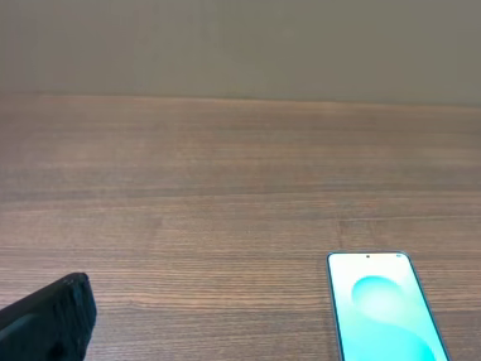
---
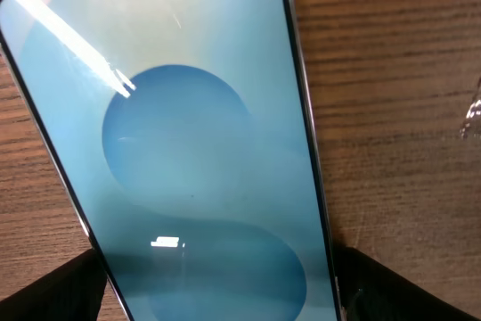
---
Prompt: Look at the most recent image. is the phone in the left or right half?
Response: left

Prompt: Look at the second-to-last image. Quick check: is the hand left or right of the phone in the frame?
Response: left

